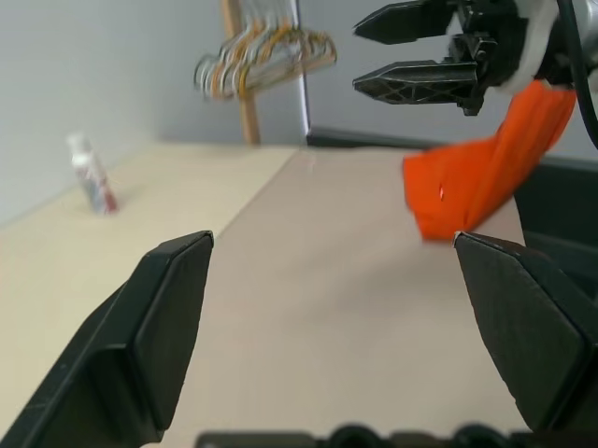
### Which one is farther, camera-wise: the spot at pixel column 550, row 324 or the spot at pixel column 435, row 204?
Comparing the spot at pixel column 435, row 204 and the spot at pixel column 550, row 324, the more distant object is the spot at pixel column 435, row 204.

### What depth does the camera see the spot at pixel column 302, row 56 at? Use inches.
In camera coordinates, the spot at pixel column 302, row 56 has a depth of 31.8 inches.

### Are the camera and the spot at pixel column 226, row 238 separated by more than 16 inches? Reply YES or NO.
YES

### Of the two, the spot at pixel column 250, row 139 and the spot at pixel column 458, row 37, which one is farther back?
Comparing the spot at pixel column 458, row 37 and the spot at pixel column 250, row 139, the more distant object is the spot at pixel column 250, row 139.

### How far does the spot at pixel column 549, row 287 lie from the point of view of this shot? Use inches.
The spot at pixel column 549, row 287 is at a depth of 2.7 inches.

### How far do you reckon the spot at pixel column 458, row 37 is from the spot at pixel column 435, row 204? Use inches.
Straight-line distance, the spot at pixel column 458, row 37 to the spot at pixel column 435, row 204: 11.7 inches.

